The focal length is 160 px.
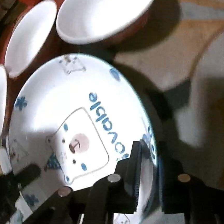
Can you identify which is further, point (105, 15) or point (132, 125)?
point (105, 15)

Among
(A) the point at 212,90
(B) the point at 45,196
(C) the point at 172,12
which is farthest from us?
(B) the point at 45,196

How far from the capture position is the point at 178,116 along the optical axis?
12.8cm

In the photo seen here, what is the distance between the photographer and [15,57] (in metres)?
0.20

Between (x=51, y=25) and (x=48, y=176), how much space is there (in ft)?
0.56

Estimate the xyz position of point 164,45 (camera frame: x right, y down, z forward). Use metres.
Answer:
(0.049, -0.066, 0.141)

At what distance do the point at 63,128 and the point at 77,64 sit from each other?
70mm

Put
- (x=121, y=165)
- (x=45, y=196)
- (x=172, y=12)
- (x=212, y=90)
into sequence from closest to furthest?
(x=121, y=165), (x=212, y=90), (x=172, y=12), (x=45, y=196)

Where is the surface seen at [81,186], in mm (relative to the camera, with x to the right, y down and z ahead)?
(-35, 77, 155)

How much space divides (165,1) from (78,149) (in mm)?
190

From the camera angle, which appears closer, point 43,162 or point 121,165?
point 121,165

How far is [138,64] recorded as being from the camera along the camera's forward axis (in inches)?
5.92

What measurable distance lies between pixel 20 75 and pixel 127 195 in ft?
0.57

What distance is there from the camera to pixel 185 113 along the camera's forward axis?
0.412 feet

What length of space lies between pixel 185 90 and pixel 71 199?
0.393 ft

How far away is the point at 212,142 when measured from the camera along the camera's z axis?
0.11 m

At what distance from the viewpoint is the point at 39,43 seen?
0.686ft

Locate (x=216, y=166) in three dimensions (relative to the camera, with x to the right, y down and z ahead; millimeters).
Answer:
(85, 48, 108)

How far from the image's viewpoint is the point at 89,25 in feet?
0.54

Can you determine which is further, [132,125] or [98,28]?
[98,28]

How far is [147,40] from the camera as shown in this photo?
0.15 m

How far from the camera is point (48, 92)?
176 mm

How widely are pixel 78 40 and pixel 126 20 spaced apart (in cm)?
4.4
